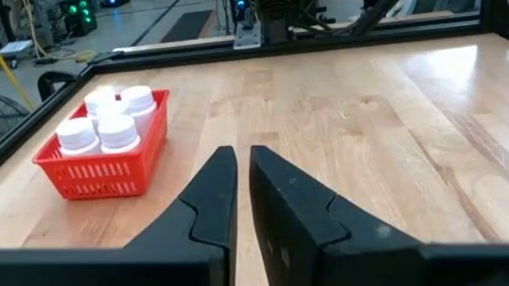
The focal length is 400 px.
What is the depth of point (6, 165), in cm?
50.3
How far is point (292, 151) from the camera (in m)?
0.432
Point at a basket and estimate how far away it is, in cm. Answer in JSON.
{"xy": [103, 176], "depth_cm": 38.9}
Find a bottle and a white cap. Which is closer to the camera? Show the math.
Bottle: at (139, 97), depth ≈ 45.7 cm
White cap: at (117, 126), depth ≈ 38.9 cm
Comparison: 38.9 < 45.7
Answer: white cap
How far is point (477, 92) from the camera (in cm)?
48.5
